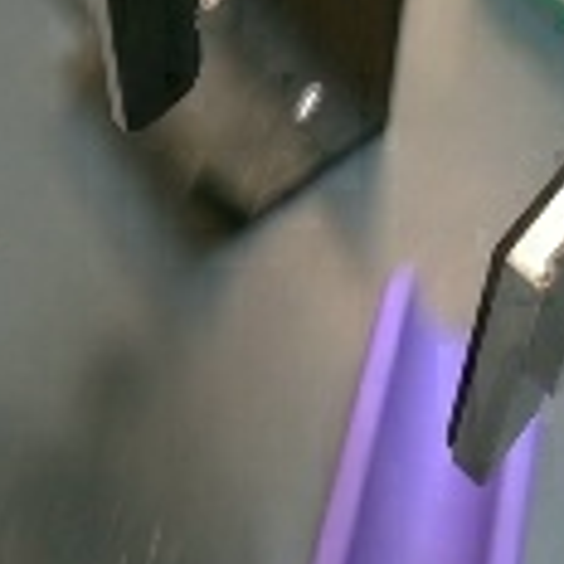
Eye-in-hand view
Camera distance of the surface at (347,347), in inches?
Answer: about 12 in
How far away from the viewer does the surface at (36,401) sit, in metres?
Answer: about 0.28 m
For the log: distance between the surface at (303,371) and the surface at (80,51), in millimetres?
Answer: about 180 mm
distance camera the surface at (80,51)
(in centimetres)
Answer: about 38 cm
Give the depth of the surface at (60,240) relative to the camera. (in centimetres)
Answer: about 32 cm
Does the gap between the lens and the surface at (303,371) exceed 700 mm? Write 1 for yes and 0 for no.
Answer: 0
